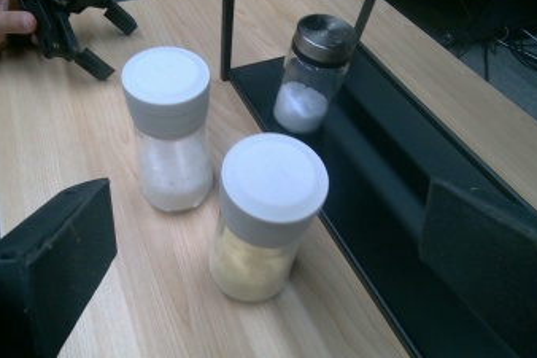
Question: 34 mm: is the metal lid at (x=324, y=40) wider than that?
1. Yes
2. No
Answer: 1

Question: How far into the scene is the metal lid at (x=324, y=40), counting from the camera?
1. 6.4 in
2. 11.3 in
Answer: 2

